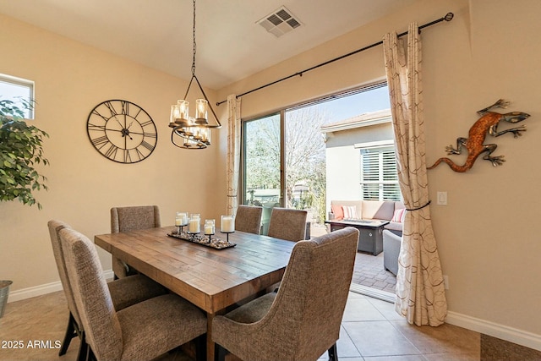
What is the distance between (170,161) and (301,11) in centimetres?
282

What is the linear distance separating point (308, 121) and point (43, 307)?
491 cm

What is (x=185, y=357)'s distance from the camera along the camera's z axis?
1708 mm

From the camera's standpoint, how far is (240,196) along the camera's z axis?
4.26 metres

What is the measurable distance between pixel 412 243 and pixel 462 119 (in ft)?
3.91

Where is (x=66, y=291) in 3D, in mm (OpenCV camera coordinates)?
(-1284, 696, 1508)

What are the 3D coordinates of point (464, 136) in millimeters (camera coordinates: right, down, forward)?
(1713, -388, 2117)

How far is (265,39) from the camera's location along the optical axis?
3020 mm

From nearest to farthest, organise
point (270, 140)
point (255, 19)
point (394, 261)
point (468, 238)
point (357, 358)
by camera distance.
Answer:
1. point (357, 358)
2. point (468, 238)
3. point (255, 19)
4. point (394, 261)
5. point (270, 140)

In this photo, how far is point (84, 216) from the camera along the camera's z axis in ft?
10.1

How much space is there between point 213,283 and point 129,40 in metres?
3.25

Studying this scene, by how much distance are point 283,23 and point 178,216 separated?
2395mm

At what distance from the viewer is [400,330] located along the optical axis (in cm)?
205

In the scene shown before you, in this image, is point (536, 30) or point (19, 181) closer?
point (536, 30)

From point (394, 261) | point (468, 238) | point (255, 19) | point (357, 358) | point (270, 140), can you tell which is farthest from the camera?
point (270, 140)

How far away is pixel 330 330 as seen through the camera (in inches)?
49.4

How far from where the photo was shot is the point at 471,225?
2.08m

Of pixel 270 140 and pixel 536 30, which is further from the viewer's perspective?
pixel 270 140

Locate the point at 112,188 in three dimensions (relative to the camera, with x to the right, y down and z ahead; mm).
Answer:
(-2179, 105, 3314)

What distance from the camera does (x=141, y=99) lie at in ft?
11.9

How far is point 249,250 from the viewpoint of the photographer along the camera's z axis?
1838 mm

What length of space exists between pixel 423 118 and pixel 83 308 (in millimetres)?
2843

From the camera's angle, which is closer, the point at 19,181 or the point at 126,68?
the point at 19,181
